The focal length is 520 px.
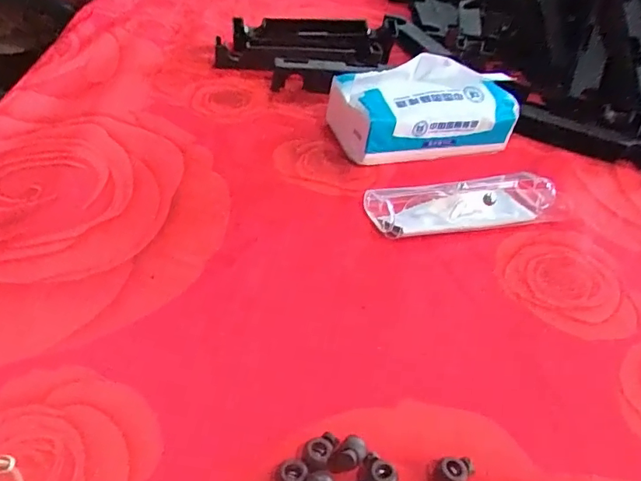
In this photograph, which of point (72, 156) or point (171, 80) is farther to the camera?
point (171, 80)

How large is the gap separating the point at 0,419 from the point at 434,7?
782 millimetres

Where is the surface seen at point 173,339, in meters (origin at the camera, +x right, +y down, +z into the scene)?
(-0.087, 0.058, 0.303)

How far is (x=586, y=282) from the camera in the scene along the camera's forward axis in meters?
0.363

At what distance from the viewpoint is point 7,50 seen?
2.600 feet

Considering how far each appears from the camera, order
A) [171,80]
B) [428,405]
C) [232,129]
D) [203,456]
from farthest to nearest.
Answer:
[171,80] → [232,129] → [428,405] → [203,456]

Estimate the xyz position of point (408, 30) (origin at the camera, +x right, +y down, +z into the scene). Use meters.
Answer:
(0.114, -0.270, 0.663)

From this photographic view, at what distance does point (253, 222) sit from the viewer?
0.389 metres

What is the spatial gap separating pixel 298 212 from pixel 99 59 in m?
0.329

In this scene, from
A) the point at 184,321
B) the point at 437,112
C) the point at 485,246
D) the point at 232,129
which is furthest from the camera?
the point at 232,129

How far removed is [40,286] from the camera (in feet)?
1.034

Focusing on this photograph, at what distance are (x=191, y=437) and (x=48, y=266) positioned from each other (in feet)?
0.502

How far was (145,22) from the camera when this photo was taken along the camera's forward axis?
68.5 centimetres

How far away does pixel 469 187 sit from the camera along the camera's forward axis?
0.420 metres

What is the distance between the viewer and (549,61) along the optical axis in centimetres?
64.0

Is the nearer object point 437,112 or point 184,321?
point 184,321

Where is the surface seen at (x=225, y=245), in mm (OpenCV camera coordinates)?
(-68, 4, 366)

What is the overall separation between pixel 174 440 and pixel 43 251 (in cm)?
16.4

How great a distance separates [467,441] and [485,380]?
4.0 cm

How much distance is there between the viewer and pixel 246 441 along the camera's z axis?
25.8cm

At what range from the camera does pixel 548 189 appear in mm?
424

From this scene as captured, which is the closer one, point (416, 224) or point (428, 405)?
point (428, 405)

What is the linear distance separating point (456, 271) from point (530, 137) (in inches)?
9.00
